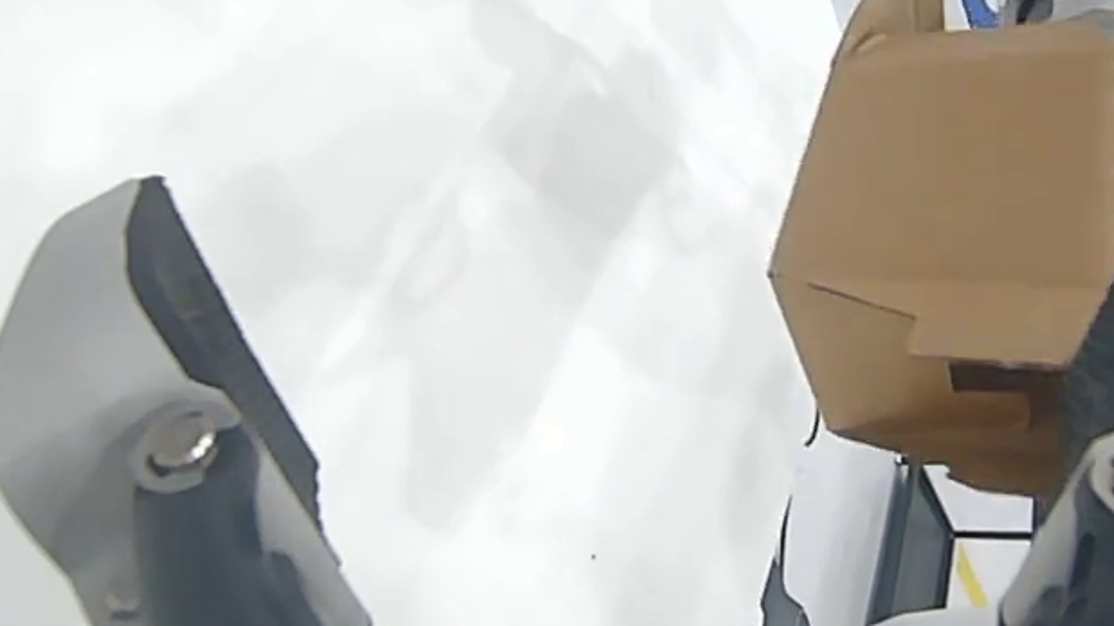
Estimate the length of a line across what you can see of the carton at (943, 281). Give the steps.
Real size ≈ 12.3 cm
Edges: (892, 449), (1022, 27)
Size in the image = √((1022 − 892)² + (449 − 27)²) = 442 px
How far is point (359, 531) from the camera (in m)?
0.294
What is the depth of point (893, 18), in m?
0.270
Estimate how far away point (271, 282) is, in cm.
27.7
